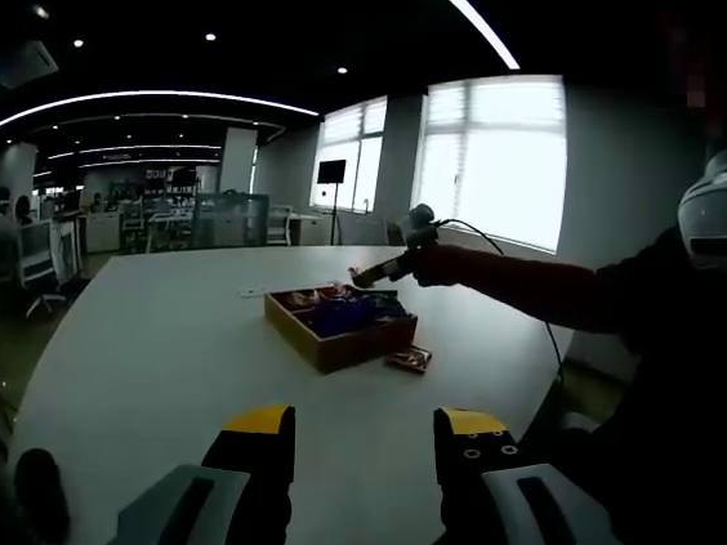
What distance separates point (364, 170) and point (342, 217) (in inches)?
82.19

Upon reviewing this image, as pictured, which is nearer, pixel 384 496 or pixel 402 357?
pixel 384 496

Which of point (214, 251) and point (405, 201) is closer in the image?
point (214, 251)

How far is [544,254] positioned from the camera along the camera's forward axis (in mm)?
1990

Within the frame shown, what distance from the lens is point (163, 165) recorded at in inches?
177.01

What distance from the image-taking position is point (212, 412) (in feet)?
0.750

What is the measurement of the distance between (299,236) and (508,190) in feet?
8.311

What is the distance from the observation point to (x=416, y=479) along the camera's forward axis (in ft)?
0.616

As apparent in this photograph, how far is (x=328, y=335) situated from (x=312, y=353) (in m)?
0.034

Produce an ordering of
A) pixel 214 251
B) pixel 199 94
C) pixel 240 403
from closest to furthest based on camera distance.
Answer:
pixel 240 403 → pixel 214 251 → pixel 199 94

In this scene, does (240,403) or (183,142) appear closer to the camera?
(240,403)

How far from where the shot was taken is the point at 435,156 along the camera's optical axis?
2.808 meters

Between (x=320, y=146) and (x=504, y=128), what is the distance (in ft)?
10.489

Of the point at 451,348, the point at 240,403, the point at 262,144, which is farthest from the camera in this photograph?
the point at 262,144

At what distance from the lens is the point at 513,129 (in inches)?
81.68

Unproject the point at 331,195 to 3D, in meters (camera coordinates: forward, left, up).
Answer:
(4.125, 0.492, 1.217)

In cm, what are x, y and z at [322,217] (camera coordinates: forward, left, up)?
(366.1, 55.7, 76.6)

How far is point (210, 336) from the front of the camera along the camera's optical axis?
0.380m

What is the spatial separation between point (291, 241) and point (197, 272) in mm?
2883

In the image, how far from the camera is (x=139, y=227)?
3610 millimetres

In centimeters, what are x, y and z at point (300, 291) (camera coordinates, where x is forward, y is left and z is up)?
(52.1, 12.2, -3.7)

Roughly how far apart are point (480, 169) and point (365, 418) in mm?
2742

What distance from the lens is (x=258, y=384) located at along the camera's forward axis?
29.5 cm
